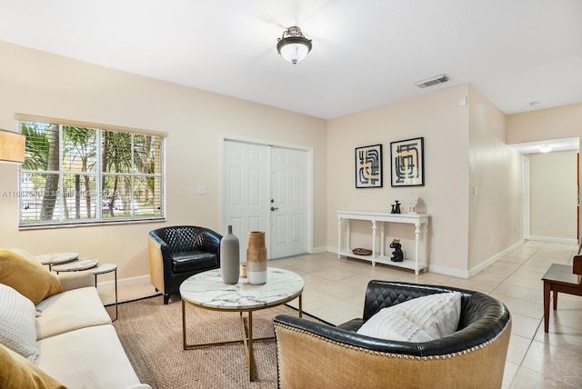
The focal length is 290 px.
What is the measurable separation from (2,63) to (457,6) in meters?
4.15

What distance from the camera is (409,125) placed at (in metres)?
4.48

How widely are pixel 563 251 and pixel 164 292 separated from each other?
707cm

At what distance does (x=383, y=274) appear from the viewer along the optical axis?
4.12 meters

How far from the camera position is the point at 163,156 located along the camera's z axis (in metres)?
3.83

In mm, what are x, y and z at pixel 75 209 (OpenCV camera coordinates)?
(-2432, 169, 3277)

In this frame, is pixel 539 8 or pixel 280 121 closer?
pixel 539 8

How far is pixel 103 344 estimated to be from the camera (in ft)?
4.55

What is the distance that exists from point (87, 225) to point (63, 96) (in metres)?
1.42

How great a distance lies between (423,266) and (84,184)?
4494 mm

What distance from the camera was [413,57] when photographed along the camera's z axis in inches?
124

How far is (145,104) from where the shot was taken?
364cm

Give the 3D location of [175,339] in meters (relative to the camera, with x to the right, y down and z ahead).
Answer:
(-0.89, 1.12, 2.24)

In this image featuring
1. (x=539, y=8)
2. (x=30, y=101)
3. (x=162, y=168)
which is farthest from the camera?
(x=162, y=168)

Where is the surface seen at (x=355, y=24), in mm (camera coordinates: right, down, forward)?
(559, -1487, 2539)

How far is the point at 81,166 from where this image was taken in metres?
3.31

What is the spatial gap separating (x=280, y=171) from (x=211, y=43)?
259 cm

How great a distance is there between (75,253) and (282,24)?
296 cm

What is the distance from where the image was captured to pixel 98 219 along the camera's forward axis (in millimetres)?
3402

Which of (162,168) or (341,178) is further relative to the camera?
(341,178)

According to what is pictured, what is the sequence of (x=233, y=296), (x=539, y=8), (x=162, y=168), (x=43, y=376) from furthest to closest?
1. (x=162, y=168)
2. (x=539, y=8)
3. (x=233, y=296)
4. (x=43, y=376)

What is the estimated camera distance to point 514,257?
5.11 m
